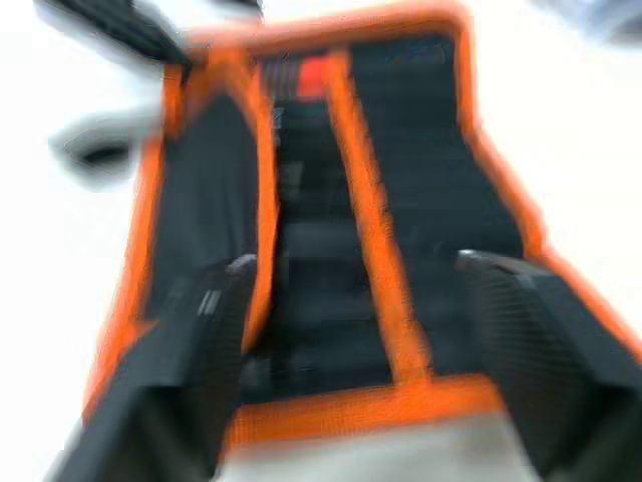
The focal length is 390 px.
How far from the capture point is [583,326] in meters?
0.062

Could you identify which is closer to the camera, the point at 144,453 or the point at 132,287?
the point at 144,453

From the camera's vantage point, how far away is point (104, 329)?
0.440 ft

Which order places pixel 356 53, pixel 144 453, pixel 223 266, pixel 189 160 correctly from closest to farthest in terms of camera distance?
pixel 144 453 < pixel 223 266 < pixel 189 160 < pixel 356 53

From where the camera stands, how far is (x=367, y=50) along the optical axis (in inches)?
8.60

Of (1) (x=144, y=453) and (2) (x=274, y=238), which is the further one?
(2) (x=274, y=238)

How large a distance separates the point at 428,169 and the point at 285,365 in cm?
11.0

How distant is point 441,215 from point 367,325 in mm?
60

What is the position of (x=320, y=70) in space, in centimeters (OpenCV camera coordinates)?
(0.0, -9.1, 21.3)

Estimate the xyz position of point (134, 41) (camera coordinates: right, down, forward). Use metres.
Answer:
(-0.086, -0.092, 0.180)

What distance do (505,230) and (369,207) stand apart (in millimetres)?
55

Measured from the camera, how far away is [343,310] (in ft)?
0.437

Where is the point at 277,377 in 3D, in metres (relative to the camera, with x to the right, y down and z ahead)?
(-0.013, 0.041, 0.117)

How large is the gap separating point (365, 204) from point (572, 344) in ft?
0.360

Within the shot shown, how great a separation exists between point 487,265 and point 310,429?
6.4 cm

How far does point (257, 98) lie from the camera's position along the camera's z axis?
19.1 centimetres

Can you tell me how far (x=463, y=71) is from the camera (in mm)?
212

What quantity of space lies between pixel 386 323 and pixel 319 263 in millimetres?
33

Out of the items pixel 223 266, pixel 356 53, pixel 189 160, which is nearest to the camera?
pixel 223 266

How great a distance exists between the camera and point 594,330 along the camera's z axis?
62 millimetres

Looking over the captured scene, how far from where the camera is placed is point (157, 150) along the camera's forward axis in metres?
0.190

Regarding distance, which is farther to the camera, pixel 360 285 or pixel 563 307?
pixel 360 285

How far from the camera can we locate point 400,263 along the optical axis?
145 mm
